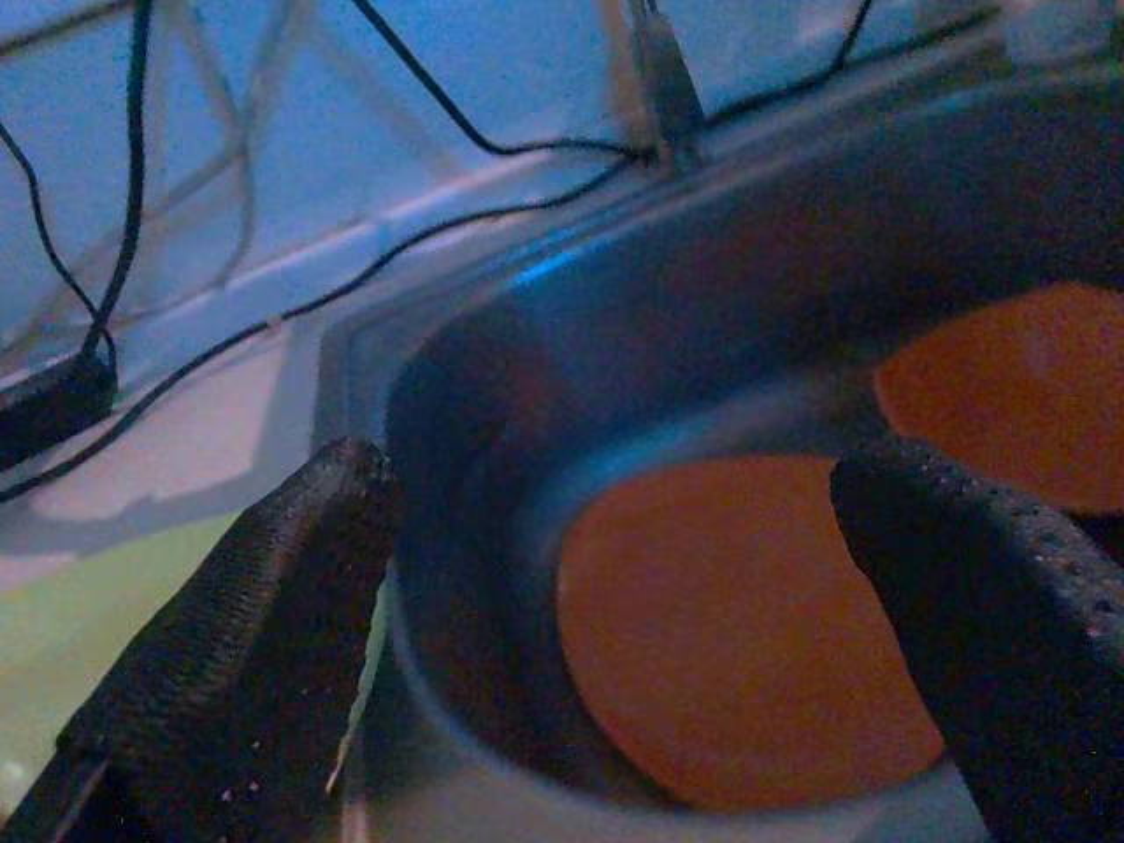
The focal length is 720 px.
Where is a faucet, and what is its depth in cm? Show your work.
Location: (673, 106)
Opposite edges: (643, 86), (688, 77)
Apparent span = √((688 - 643)² + (86 - 77)²) = 46 px
Real span ≈ 2.8 cm
Depth = focal length · real span / apparent span = 720 · 2.8 / 46 = 43.8 cm
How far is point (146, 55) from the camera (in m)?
0.355
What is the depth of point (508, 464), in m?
0.442
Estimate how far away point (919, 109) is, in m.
0.439
